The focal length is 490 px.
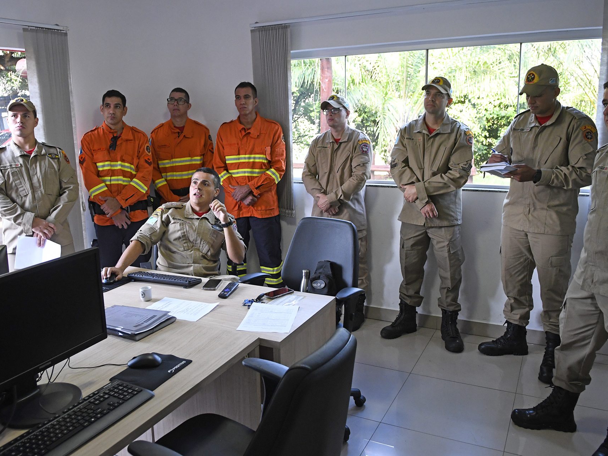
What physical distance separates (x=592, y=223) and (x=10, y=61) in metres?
4.58

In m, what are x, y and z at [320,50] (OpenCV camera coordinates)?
(0.14, -1.51, 4.13)

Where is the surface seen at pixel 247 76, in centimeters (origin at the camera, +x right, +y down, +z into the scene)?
(-51, -136, 437)

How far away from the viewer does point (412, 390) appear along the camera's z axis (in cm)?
299

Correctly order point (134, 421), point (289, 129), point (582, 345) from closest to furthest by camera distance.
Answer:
point (134, 421), point (582, 345), point (289, 129)

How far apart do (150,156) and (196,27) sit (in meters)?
1.31

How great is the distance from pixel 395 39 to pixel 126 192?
2.53 m

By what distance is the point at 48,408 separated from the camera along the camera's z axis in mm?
1453

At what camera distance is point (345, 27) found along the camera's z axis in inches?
154

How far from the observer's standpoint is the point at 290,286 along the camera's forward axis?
118 inches

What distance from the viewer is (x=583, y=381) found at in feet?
8.14

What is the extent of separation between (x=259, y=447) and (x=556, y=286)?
269 cm

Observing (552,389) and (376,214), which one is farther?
(376,214)

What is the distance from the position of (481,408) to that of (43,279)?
239 centimetres

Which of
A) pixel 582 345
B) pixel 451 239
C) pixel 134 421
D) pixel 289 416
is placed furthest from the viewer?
pixel 451 239

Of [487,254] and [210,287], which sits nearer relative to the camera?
[210,287]

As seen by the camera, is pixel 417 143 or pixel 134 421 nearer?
pixel 134 421

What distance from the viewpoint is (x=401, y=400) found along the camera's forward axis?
288 cm

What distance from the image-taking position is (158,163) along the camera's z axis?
4425 mm

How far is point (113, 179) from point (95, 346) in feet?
8.40

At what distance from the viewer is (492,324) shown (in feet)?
12.3

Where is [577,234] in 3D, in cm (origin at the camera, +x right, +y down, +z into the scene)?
(190, 5, 341)

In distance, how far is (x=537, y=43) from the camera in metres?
3.51
